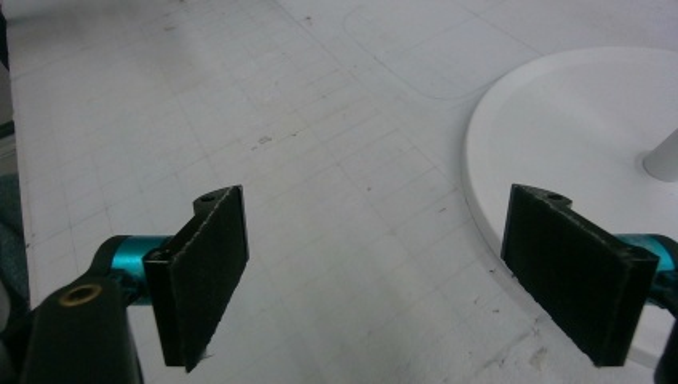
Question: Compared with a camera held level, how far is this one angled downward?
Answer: 57 deg

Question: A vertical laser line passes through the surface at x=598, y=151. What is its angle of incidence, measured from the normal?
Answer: 1 deg

